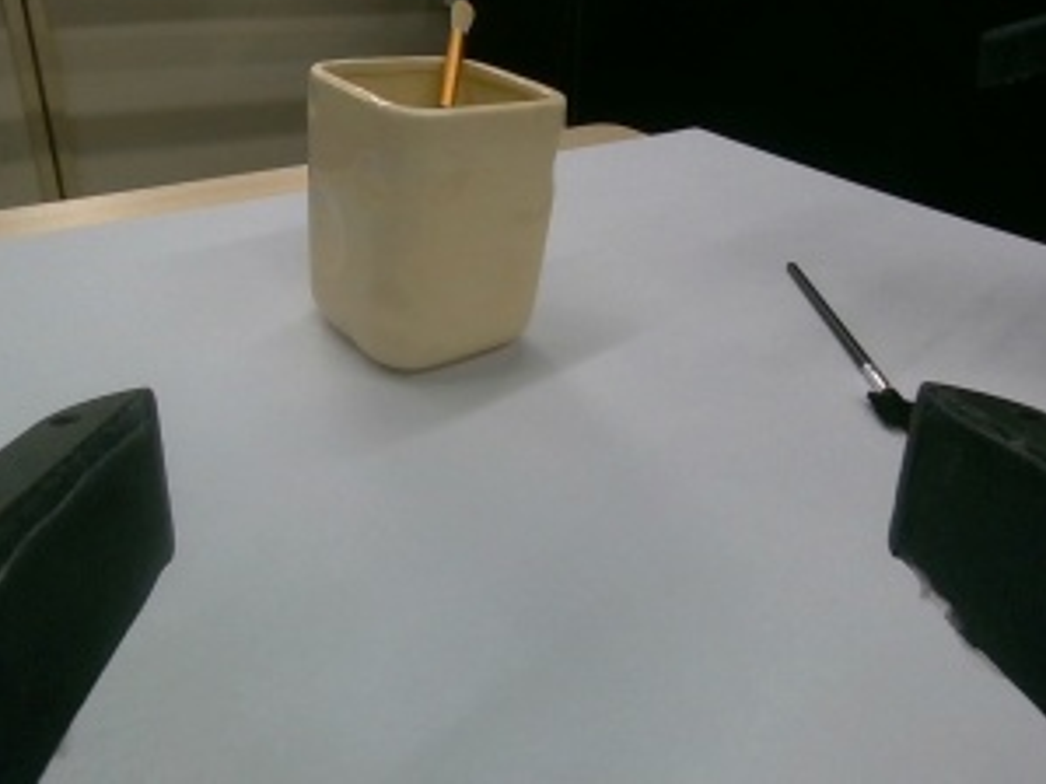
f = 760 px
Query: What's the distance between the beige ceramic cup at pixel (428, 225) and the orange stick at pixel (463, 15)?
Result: 4.6 inches
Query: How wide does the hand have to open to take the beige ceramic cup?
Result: 3.9 inches
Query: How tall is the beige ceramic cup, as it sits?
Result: 4.4 inches
